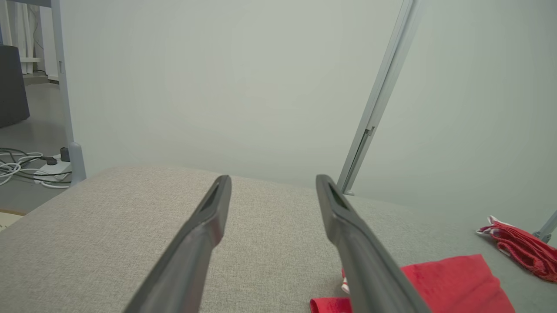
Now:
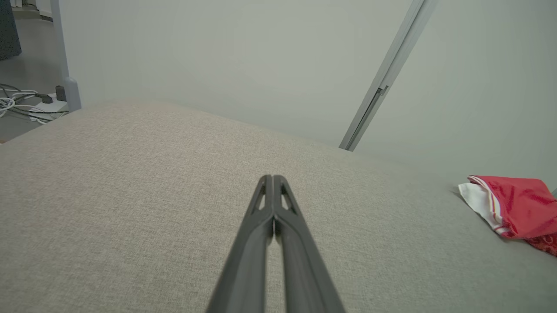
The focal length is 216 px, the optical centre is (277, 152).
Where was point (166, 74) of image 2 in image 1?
[165, 133]
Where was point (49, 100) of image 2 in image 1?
[54, 161]
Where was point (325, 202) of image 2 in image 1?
[322, 261]
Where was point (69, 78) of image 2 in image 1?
[74, 143]
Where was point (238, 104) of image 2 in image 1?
[235, 155]
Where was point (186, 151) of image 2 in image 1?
[184, 220]
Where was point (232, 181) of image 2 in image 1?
[228, 249]
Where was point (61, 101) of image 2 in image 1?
[65, 162]
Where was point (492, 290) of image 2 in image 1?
out of view
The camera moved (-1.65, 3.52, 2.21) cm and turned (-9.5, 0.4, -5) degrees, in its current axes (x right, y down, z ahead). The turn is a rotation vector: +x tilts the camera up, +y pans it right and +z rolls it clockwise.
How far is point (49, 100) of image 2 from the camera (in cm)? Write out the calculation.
Match in image 1: (54, 161)
Lens distortion: too large to triangulate
Depth ≈ 96.7 cm
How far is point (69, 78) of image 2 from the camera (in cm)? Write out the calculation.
Match in image 1: (74, 143)
Lens distortion: too large to triangulate
Depth ≈ 68.1 cm
